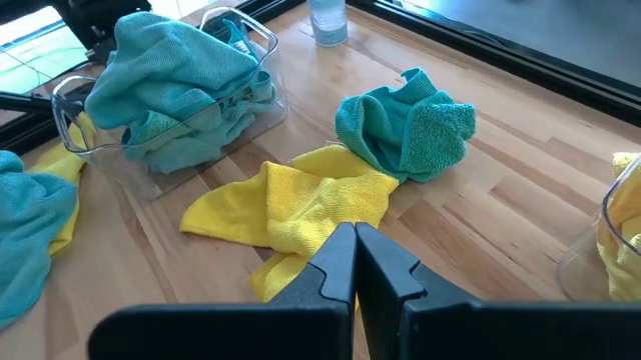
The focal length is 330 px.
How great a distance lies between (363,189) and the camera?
30.4 centimetres

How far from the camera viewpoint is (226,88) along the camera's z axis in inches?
15.29

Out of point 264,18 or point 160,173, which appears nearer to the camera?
point 160,173

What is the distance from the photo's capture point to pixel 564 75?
0.410 meters

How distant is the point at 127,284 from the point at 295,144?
0.815 ft

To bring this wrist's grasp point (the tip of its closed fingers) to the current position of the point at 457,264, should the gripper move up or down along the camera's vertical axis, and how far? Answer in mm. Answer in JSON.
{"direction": "down", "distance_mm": 60}

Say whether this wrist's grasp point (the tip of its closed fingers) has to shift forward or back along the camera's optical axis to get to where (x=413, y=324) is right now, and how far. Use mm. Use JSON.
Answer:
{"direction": "back", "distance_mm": 54}

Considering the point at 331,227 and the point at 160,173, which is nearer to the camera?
the point at 331,227

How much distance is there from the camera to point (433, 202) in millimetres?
348

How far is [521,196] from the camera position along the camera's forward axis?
1.103 feet

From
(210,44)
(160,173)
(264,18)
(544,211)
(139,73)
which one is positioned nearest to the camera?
(544,211)

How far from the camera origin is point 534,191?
0.337m

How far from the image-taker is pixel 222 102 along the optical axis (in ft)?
1.229

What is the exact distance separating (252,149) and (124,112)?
15.3cm

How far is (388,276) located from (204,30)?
0.501 meters

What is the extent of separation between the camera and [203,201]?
38.1 centimetres

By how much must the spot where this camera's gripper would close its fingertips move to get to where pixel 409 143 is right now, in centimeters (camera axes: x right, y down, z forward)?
(7.4, -5.7, 22.1)

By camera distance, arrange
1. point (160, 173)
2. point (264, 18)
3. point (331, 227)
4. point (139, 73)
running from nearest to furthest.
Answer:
point (331, 227)
point (139, 73)
point (160, 173)
point (264, 18)

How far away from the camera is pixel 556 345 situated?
1.40 inches

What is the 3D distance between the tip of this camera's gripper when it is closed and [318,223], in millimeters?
191

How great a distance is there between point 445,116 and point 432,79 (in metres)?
0.175

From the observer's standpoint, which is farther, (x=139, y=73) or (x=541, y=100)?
(x=541, y=100)

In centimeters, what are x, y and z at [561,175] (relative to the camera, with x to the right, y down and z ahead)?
(25.0, -0.6, 34.3)

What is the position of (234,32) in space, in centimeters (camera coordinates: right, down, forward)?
(-12.9, -21.1, 45.8)

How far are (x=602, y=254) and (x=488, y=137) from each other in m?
0.167

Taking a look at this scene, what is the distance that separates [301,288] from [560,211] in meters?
0.350

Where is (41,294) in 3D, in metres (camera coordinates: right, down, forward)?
(-0.311, 0.124, 0.352)
